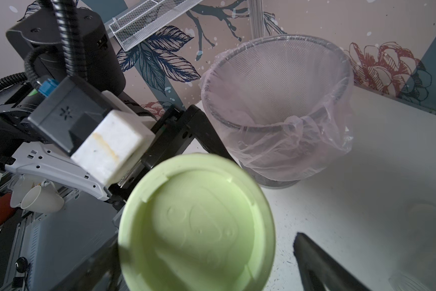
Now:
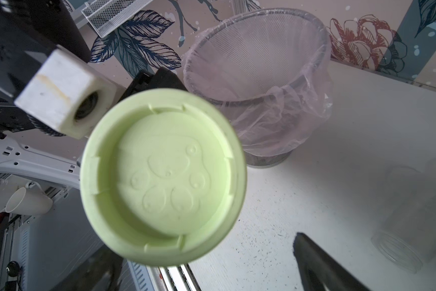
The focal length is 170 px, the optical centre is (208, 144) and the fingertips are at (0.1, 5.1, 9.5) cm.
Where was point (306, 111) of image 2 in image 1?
[325, 141]
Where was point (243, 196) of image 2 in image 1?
[272, 258]
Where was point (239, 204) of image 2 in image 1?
[269, 266]
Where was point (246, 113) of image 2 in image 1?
[264, 139]
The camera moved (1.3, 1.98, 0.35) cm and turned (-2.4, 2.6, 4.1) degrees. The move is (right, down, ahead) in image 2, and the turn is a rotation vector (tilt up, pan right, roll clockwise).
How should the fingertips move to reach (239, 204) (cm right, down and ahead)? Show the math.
In image 1: (269, 266)
Lens distortion: small, but non-square pixels can throw off triangulation
Estimated depth: about 7.8 cm
Right of the camera: about 1.5 cm
Down from the camera: about 2.6 cm
Offset = (right, down, depth) - fingertips = (1.5, 2.6, 7.8) - (0.1, 5.1, 9.5) = (1.4, -2.5, -1.7) cm
Between the fingers? no
